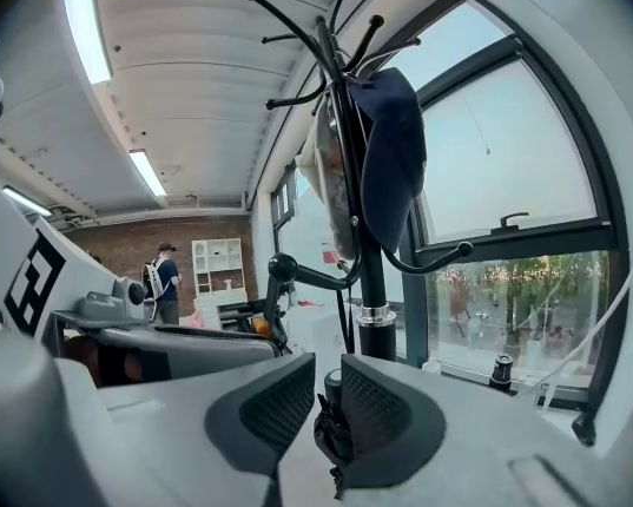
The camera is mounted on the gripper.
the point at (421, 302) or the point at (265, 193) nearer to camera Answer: the point at (421, 302)
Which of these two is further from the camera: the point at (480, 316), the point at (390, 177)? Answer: the point at (480, 316)
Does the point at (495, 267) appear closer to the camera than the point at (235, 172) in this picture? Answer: yep
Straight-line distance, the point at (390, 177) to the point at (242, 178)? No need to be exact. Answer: roughly 347 cm
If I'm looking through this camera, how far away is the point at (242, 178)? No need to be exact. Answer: roughly 305 cm
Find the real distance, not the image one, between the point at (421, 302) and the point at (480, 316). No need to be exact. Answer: roughly 30 cm
